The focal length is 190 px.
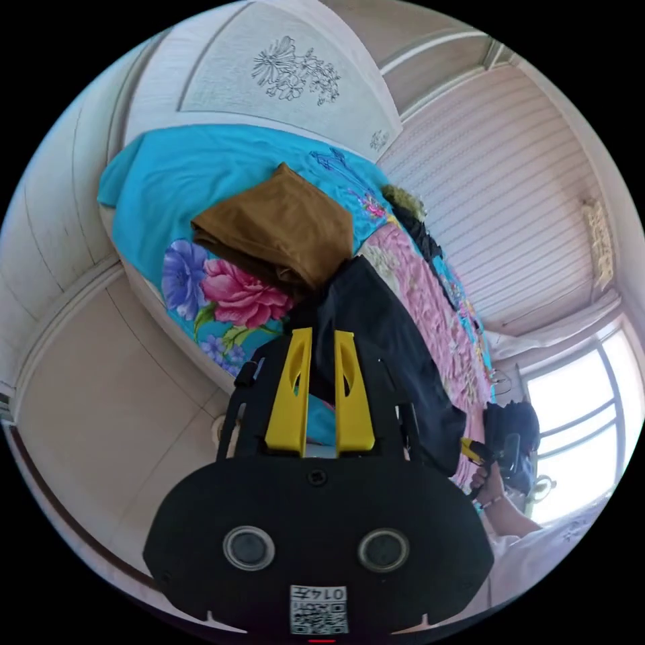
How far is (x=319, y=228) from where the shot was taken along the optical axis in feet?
1.192

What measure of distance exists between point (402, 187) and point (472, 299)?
1590 mm

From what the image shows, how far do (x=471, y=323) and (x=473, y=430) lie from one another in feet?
3.380

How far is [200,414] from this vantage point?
641 millimetres

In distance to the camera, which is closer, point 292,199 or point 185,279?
point 185,279

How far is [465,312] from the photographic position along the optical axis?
4.381 feet

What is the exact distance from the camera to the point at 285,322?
0.919 ft

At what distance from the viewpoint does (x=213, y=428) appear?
2.108ft

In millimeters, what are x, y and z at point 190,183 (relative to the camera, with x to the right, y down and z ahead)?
(-254, -274, 234)

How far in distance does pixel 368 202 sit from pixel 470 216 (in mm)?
1552

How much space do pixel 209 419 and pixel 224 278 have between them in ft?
2.281

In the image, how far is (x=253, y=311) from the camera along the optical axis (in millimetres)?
270

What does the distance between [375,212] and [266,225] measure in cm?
70.3

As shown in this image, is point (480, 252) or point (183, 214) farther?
point (480, 252)

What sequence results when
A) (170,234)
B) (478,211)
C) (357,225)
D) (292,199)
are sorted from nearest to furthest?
(170,234) → (292,199) → (357,225) → (478,211)

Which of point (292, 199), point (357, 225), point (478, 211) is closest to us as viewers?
point (292, 199)

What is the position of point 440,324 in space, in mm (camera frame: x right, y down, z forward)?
(486, -21, 714)

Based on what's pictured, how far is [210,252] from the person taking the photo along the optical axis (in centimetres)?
24.4

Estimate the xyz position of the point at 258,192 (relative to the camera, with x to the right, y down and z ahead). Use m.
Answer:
(-0.136, -0.276, 0.308)

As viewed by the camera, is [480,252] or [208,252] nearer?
[208,252]

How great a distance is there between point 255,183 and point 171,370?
76.0 centimetres

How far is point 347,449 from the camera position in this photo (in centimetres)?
6.1

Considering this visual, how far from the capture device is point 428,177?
4.490 ft
